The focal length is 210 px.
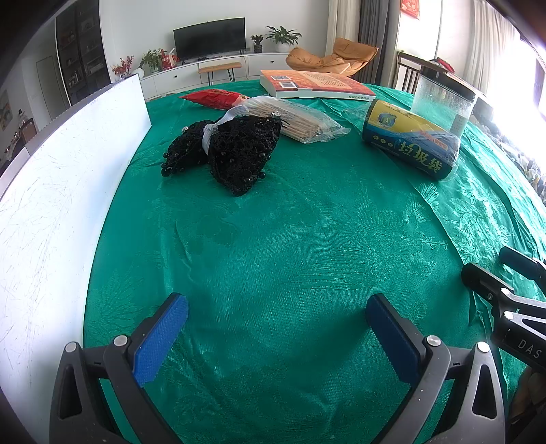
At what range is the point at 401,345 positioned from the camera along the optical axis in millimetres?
66

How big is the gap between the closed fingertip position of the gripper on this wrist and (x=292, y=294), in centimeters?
1.9

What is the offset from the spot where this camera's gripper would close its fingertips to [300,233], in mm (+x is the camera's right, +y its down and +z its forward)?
(16, -36, 8)

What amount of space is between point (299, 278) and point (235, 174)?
0.089 meters

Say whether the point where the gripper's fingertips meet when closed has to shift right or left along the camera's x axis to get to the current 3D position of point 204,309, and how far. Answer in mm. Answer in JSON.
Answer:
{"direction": "left", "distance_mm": 39}

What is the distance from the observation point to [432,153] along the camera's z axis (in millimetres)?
154

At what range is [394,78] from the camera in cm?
156.7

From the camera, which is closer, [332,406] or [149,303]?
[332,406]

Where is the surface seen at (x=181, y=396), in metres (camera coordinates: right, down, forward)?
(-0.049, 0.083, 0.077)

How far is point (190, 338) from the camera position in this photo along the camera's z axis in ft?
0.317

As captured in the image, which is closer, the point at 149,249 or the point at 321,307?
the point at 321,307

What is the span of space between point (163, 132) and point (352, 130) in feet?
0.837

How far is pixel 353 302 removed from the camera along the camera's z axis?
0.362 ft

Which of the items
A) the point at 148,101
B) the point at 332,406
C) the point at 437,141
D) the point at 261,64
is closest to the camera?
the point at 332,406

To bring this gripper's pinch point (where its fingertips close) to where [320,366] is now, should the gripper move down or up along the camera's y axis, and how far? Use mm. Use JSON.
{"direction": "down", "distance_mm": 31}

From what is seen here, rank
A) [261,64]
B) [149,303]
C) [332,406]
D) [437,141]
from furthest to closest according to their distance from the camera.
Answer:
[261,64], [437,141], [149,303], [332,406]

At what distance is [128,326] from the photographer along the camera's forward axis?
96mm

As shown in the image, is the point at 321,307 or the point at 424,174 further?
the point at 424,174

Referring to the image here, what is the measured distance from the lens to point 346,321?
10.4 centimetres

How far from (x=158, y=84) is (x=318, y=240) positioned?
9.166 ft

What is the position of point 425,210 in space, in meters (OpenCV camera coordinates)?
(0.132, -0.022, 0.152)

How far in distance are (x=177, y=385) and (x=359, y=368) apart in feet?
0.313

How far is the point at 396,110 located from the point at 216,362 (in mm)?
259

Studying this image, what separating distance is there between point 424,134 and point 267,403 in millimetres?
247

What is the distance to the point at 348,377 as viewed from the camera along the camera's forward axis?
0.085m

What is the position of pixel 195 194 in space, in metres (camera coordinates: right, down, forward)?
(-0.066, -0.033, 0.160)

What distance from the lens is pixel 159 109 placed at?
1.022 ft
